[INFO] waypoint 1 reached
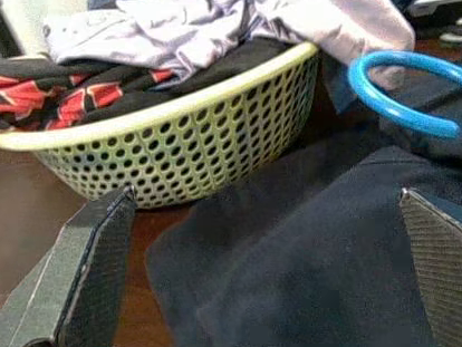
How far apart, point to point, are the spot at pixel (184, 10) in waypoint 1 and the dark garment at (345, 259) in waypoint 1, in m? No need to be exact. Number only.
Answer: 0.22
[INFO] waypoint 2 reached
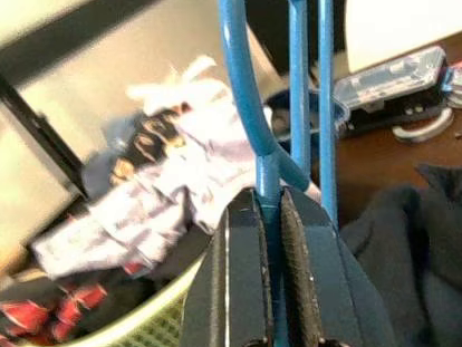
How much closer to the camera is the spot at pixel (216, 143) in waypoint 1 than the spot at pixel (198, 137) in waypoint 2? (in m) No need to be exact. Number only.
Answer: 0.08
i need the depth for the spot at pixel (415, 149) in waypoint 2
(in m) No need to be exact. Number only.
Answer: 0.47
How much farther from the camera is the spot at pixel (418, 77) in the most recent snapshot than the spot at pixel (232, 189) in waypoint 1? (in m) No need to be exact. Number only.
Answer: 0.21
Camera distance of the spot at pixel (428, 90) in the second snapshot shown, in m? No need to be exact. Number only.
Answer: 0.51
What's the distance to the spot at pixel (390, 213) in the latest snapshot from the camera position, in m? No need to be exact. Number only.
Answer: 0.29
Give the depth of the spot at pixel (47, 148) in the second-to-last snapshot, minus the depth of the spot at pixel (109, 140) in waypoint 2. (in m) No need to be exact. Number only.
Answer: -0.32
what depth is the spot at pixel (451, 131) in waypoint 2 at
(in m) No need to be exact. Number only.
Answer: 0.46
